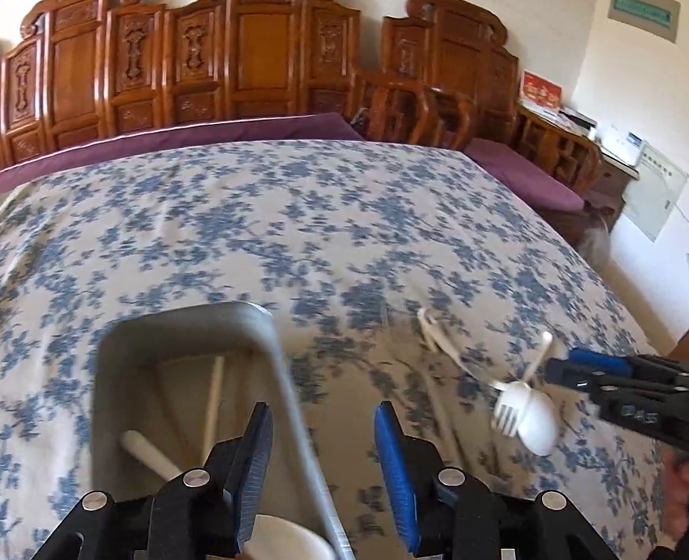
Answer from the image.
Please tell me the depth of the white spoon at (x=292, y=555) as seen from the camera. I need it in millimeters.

139 millimeters.

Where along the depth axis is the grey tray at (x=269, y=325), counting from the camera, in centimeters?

22.1 centimeters.

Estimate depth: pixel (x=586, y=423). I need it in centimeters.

25.3 centimeters.

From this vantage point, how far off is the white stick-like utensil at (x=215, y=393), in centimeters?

22.5 centimeters.

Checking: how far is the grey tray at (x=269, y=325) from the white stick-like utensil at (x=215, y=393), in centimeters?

6.5 centimeters.

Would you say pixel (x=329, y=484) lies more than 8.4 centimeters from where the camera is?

Yep.

